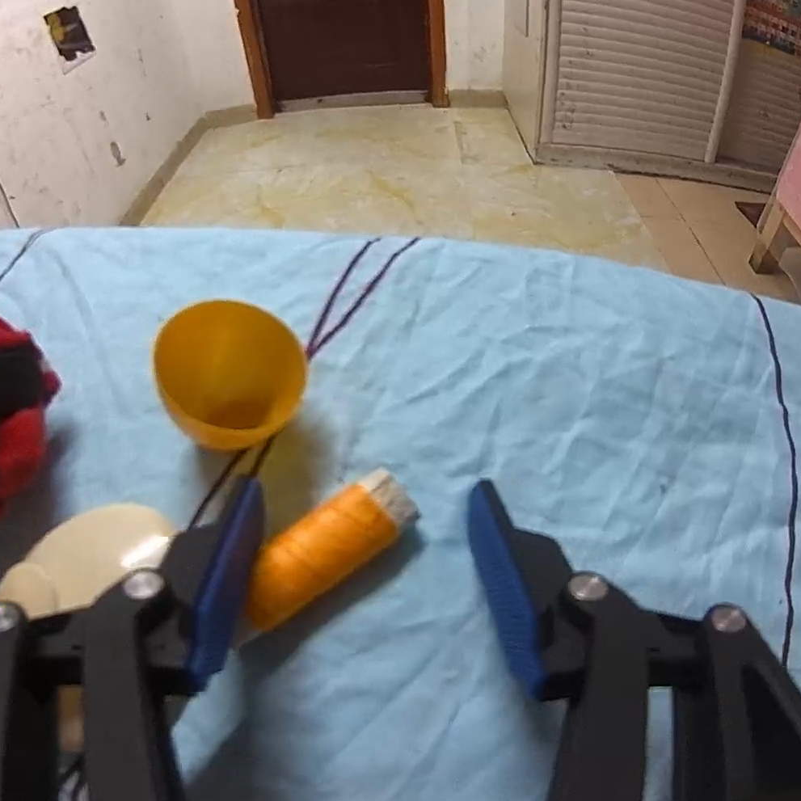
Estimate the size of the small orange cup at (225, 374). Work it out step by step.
Actual size ≈ 4.2 cm
Edges: (158, 391), (305, 355)
Size in pixels = √((305 − 158)² + (391 − 355)²) = 151 px
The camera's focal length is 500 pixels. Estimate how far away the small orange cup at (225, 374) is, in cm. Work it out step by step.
Distance from the camera = focal length × actual size / size in pixels = 500 × 4.2 / 151 = 13.9 cm
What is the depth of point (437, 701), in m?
0.095
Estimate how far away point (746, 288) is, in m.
1.178
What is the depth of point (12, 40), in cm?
86.6
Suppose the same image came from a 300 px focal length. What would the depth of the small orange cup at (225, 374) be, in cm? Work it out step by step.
Distance from the camera = focal length × actual size / size in pixels = 300 × 4.2 / 151 = 8.3 cm
